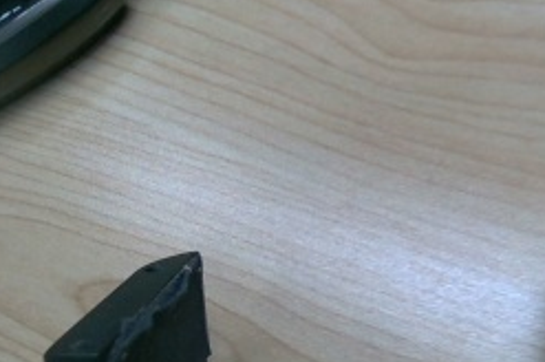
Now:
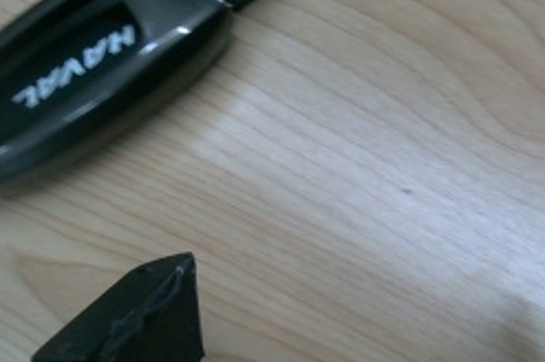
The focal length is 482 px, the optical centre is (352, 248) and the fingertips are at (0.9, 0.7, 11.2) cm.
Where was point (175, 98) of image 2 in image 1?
[74, 60]
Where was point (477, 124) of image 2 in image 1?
[359, 53]
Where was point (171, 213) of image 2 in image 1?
[66, 157]
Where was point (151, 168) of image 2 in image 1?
[49, 122]
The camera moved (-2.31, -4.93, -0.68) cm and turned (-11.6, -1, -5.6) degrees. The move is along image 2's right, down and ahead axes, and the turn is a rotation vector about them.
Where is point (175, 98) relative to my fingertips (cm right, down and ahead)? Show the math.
Match in image 1: (74, 60)
Lens distortion: small
With the camera's turn undone = (74, 60) rotated by (11.6, 1, 5.6) degrees = (81, -91)
Disparity in y = -91 - 98 = -189 px
Pixels from centre = -91 - 248 = -339 px
Depth = (focal length * move down - pixels from centre * move ahead) / disparity = (482 * (-4.93) - (-339) * (-0.68)) / (-189) = (-2376.26 - 230.52) / (-189) = -2606.78 / (-189) = 13.8 cm
Right of the camera = (x - centre x) * depth / focal length = (175 - 352) * 13.8 / 482 = -5.1 cm
Down from the camera = (y - centre y) * depth / focal length = (98 - 248) * 13.8 / 482 = -4.3 cm
From the fingertips = (right, down, depth) - fingertips = (-5.1, -4.3, 13.8) - (0.9, 0.7, 11.2) = (-6.0, -5.0, 2.6) cm
If I closed now, would that point be between the fingertips? no
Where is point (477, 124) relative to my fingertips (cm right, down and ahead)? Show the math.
Match in image 1: (359, 53)
Lens distortion: small
With the camera's turn undone = (359, 53) rotated by (11.6, 1, 5.6) degrees = (395, -70)
Disparity in y = -70 - 124 = -194 px
Pixels from centre = -70 - 248 = -318 px
Depth = (focal length * move down - pixels from centre * move ahead) / disparity = (482 * (-4.93) - (-318) * (-0.68)) / (-194) = (-2376.26 - 216.24) / (-194) = -2592.5 / (-194) = 13.4 cm
Right of the camera = (x - centre x) * depth / focal length = (477 - 352) * 13.4 / 482 = 3.5 cm
Down from the camera = (y - centre y) * depth / focal length = (124 - 248) * 13.4 / 482 = -3.4 cm
From the fingertips = (right, down, depth) - fingertips = (3.5, -3.4, 13.4) - (0.9, 0.7, 11.2) = (2.6, -4.1, 2.2) cm
If I closed now, would that point be between the fingertips? no
